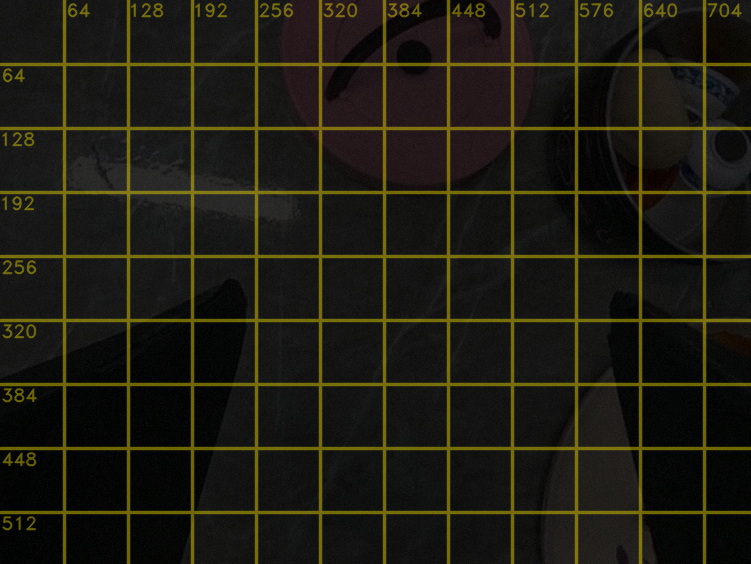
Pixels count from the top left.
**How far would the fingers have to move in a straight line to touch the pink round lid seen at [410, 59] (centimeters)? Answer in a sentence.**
The pink round lid seen at [410, 59] is 18 cm away.

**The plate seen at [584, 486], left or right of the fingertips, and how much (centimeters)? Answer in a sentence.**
It comes to 7 cm right.

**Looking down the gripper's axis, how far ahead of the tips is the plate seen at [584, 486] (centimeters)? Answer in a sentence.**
The plate seen at [584, 486] is 2 cm ahead.

